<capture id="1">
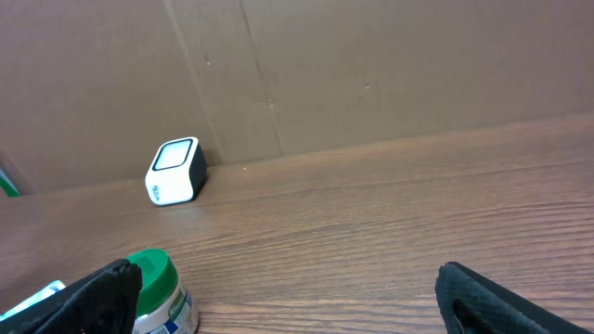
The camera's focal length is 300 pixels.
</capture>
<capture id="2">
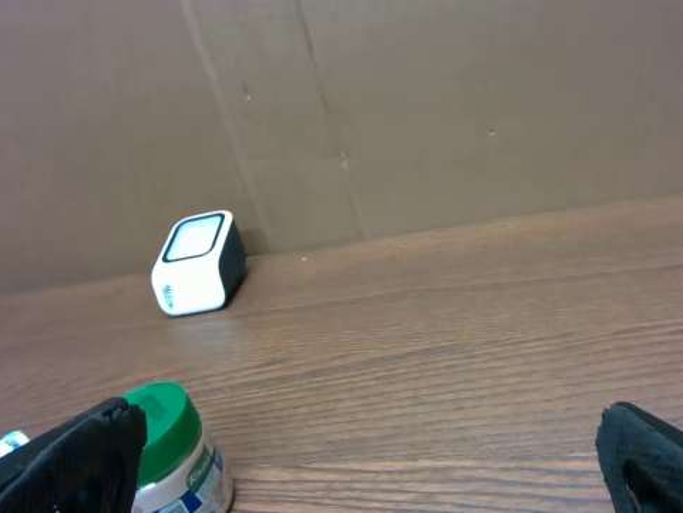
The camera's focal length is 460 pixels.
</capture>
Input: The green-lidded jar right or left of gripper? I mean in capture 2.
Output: left
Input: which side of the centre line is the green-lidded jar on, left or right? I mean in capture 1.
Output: left
